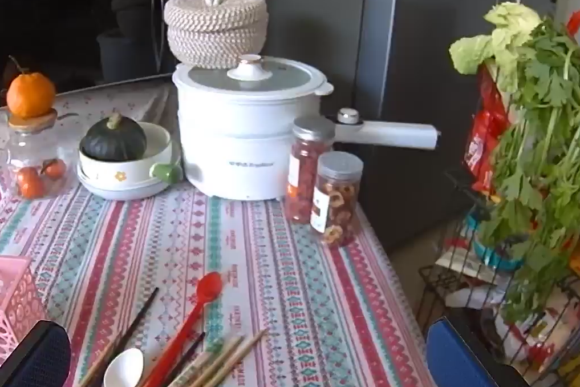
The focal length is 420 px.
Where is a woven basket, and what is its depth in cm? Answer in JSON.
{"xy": [214, 25], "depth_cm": 60.1}
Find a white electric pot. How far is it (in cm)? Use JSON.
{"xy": [244, 133], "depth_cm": 58.8}
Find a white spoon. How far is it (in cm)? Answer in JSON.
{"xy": [112, 385], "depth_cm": 36.3}
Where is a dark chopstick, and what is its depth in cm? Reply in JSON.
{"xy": [123, 339], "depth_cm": 42.1}
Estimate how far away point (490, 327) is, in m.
0.532
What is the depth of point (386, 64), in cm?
71.4
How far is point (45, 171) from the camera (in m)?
0.680
